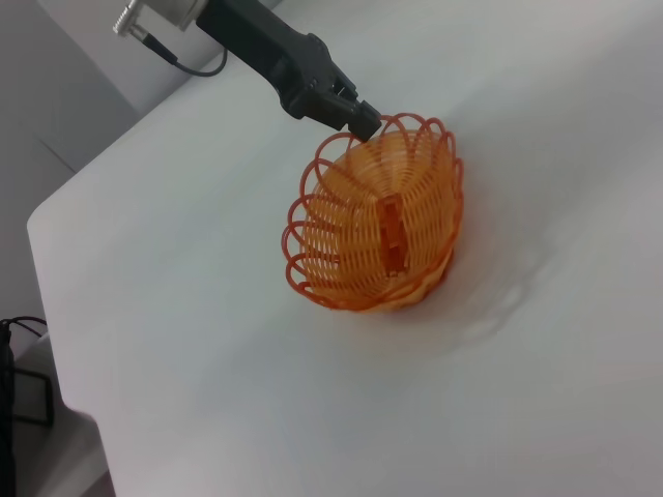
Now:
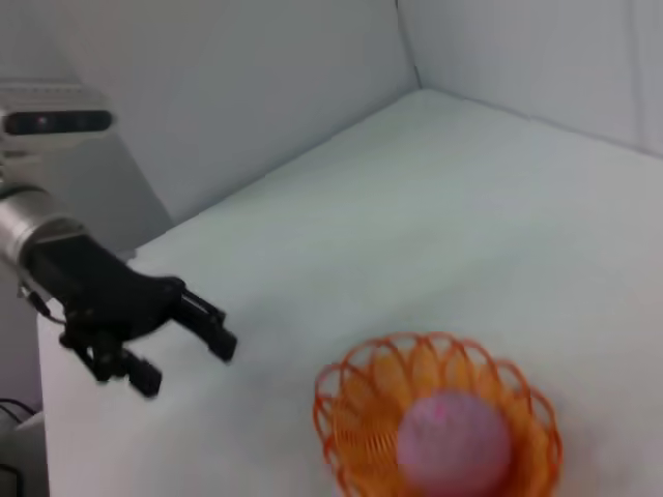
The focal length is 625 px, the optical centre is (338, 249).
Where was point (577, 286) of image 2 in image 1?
[511, 86]
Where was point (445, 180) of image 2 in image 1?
[390, 19]
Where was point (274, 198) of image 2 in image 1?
[229, 73]
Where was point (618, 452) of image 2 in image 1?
[544, 218]
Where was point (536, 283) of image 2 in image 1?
[474, 93]
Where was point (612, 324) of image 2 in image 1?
[542, 112]
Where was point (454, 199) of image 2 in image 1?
[398, 35]
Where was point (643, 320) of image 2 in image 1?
[571, 102]
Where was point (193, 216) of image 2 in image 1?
[155, 107]
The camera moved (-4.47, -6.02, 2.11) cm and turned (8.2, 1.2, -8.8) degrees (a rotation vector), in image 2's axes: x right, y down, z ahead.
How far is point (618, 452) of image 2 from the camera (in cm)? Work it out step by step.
Same point in image 1: (544, 218)
Lens distortion: small
Corrected for the turn = (544, 218) rotated by (-8.2, -1.2, 8.8) degrees = (526, 338)
Parallax in y = 338 - 452 = -114 px
Pixels from centre = 338 - 249 = 89 px
Depth = (focal length × move down - pixels from centre × move ahead) / parallax = (625 × (-6.02) - 89 × 2.11) / (-114) = (-3762.5 - 187.79) / (-114) = -3950.29 / (-114) = 34.7 cm
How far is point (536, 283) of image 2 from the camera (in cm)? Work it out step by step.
Same point in image 1: (474, 93)
Lens distortion: small
Corrected for the turn = (474, 93) rotated by (-8.2, -1.2, 8.8) degrees = (472, 206)
Parallax in y = 206 - 283 = -77 px
Pixels from centre = 206 - 249 = -43 px
Depth = (focal length × move down - pixels from centre × move ahead) / parallax = (625 × (-6.02) - (-43) × 2.11) / (-77) = (-3762.5 - (-90.73)) / (-77) = -3671.77 / (-77) = 47.7 cm
